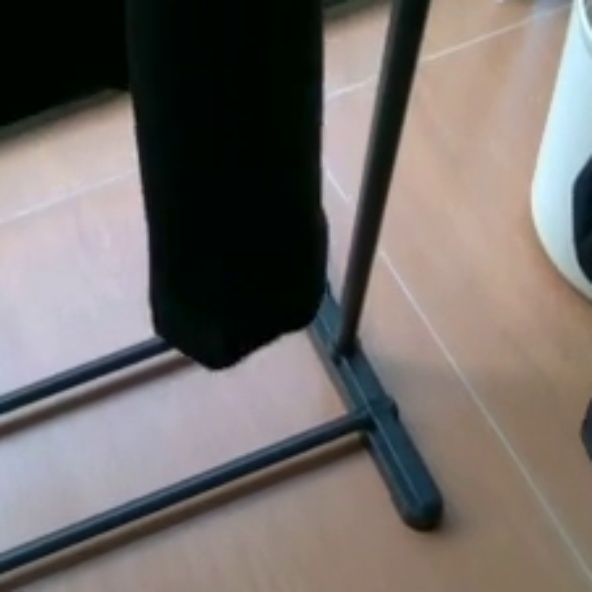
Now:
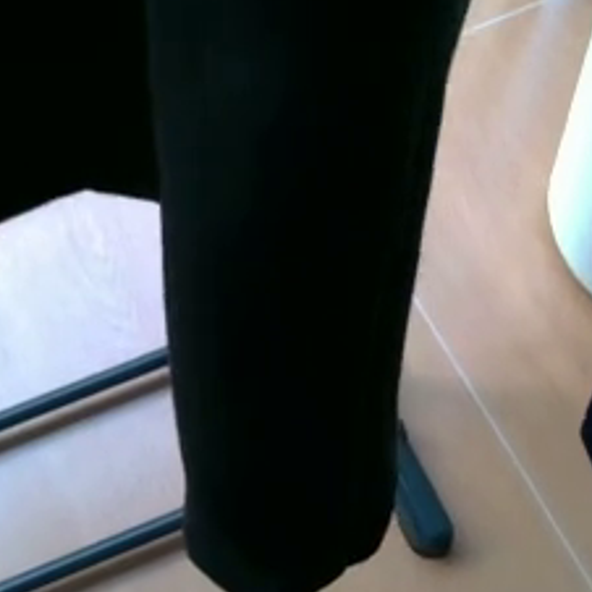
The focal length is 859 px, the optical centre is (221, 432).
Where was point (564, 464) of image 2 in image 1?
[551, 449]
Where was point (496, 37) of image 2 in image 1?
[481, 56]
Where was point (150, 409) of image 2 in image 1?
[153, 392]
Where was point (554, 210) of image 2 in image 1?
[535, 207]
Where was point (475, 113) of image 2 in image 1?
[461, 123]
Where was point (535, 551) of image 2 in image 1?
[523, 524]
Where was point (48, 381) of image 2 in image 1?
[57, 367]
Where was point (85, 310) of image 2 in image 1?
[92, 302]
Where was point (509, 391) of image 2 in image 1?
[496, 376]
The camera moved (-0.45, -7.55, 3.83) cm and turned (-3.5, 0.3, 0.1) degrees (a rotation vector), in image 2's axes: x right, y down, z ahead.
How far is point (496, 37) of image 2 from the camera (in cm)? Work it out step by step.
Same point in image 1: (481, 56)
Lens distortion: small
With the camera's turn undone = (481, 56) rotated by (3.5, -0.3, -0.1) degrees = (483, -8)
Shift in y = -8 - 37 = -45 px
Pixels from centre = -8 - 432 = -440 px
Depth = (focal length × move down - pixels from centre × move ahead) / shift = (859 × (-7.55) - (-440) × 3.83) / (-45) = (-6485.45 - (-1685.2)) / (-45) = -4800.25 / (-45) = 106.7 cm
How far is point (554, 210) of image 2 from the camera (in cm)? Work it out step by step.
Same point in image 1: (535, 207)
Lens distortion: small
With the camera's turn undone = (535, 207) rotated by (3.5, -0.3, -0.1) degrees = (535, 150)
Shift in y = 150 - 210 = -60 px
Pixels from centre = 150 - 432 = -282 px
Depth = (focal length × move down - pixels from centre × move ahead) / shift = (859 × (-7.55) - (-282) × 3.83) / (-60) = (-6485.45 - (-1080.06)) / (-60) = -5405.39 / (-60) = 90.1 cm
